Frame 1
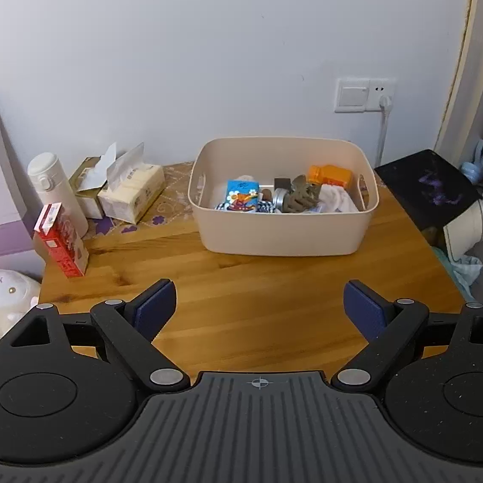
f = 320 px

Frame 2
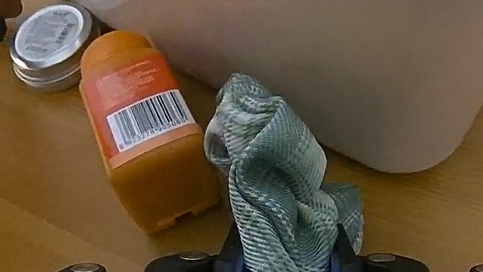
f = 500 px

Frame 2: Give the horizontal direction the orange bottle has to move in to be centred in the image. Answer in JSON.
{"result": "right"}
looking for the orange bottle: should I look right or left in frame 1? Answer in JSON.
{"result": "right"}
